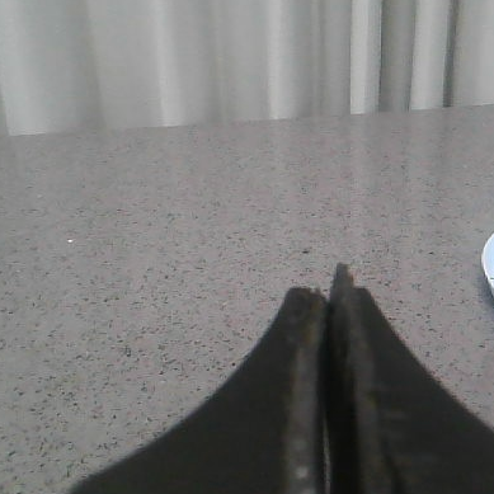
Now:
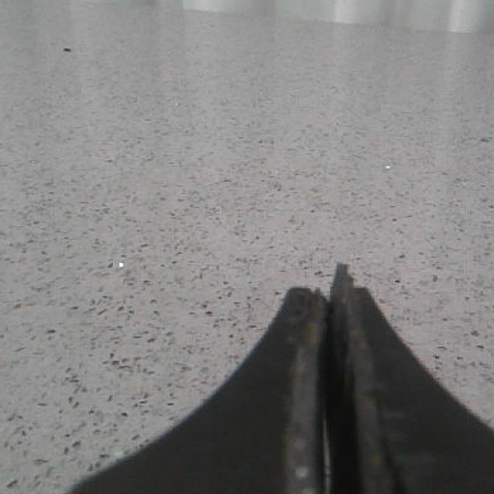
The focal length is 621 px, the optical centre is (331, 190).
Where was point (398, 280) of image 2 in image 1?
hidden
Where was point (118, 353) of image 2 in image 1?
out of view
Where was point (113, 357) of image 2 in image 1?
out of view
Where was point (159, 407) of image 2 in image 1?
out of view
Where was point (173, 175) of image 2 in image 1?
[28, 363]
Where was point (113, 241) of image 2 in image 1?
out of view
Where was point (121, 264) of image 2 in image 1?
out of view
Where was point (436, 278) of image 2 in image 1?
hidden
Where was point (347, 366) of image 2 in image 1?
on the gripper
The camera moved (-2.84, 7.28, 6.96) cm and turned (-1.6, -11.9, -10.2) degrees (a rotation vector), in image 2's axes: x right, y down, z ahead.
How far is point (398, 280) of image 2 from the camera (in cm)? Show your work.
In image 1: hidden, so can't triangulate
Estimated depth ≈ 26.0 cm
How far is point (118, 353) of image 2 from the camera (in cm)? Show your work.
In image 1: out of view, so can't triangulate
Estimated depth ≈ 21.0 cm
